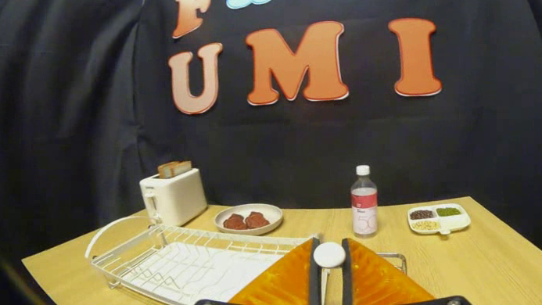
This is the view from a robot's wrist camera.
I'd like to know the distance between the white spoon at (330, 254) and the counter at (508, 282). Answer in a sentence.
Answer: As the crow flies, the white spoon at (330, 254) to the counter at (508, 282) is 0.39 m.
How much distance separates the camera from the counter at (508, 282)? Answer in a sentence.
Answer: The estimated depth of the counter at (508, 282) from the camera is 0.22 m.
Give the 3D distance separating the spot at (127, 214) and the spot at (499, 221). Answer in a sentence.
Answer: Measured in 3D, the distance from the spot at (127, 214) to the spot at (499, 221) is 1.31 m.
